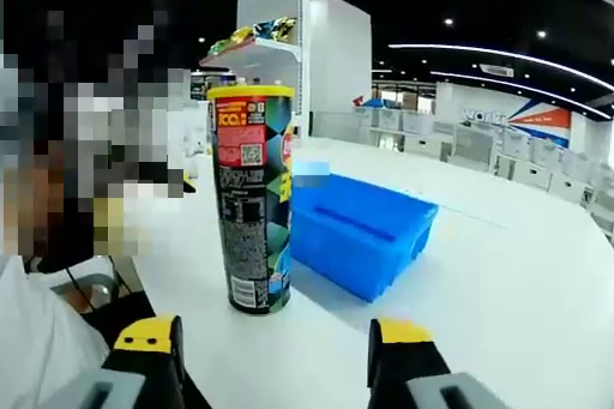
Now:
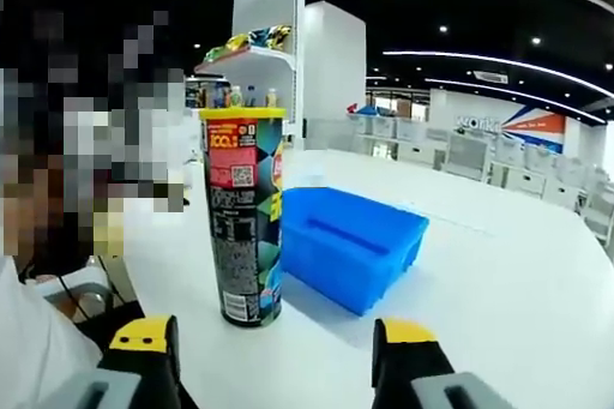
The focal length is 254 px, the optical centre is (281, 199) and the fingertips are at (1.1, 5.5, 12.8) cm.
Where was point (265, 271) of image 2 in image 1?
[274, 255]
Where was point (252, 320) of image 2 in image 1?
[260, 307]
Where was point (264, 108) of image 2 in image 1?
[273, 86]
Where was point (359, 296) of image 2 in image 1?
[368, 283]
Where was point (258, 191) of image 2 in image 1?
[267, 170]
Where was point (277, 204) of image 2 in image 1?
[287, 185]
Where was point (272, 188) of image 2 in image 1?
[282, 168]
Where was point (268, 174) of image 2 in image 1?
[277, 153]
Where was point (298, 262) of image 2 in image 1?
[306, 248]
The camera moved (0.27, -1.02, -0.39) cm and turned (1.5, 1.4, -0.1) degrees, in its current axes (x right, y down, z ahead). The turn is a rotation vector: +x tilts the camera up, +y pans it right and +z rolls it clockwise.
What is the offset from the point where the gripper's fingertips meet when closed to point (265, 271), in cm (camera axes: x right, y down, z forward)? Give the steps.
Match in image 1: (274, 255)
Lens distortion: small
With the camera's turn undone = (274, 255) rotated by (-1.5, -1.4, 0.1) degrees = (268, 262)
Parallax in y = 262 − 271 = -9 px, too small to triangulate
Depth by eye ≈ 21.5 cm
Right of the camera ≈ -1.4 cm
Down from the camera ≈ 6.3 cm
Offset = (right, down, depth) − fingertips = (-1.4, 6.3, 21.5) − (1.1, 5.5, 12.8) = (-2.5, 0.8, 8.7) cm
Would closing now pinch that exact spot? no
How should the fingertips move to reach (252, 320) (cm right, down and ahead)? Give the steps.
Match in image 1: (260, 307)
Lens distortion: small
With the camera's turn undone = (260, 307) rotated by (-1.5, -1.4, 0.1) degrees = (253, 315)
Parallax in y = 315 − 320 = -5 px, too small to triangulate
Depth by eye ≈ 22.7 cm
Right of the camera ≈ -2.8 cm
Down from the camera ≈ 11.9 cm
Offset = (right, down, depth) − fingertips = (-2.8, 11.9, 22.7) − (1.1, 5.5, 12.8) = (-3.9, 6.4, 9.9) cm
Would closing now pinch that exact spot? no
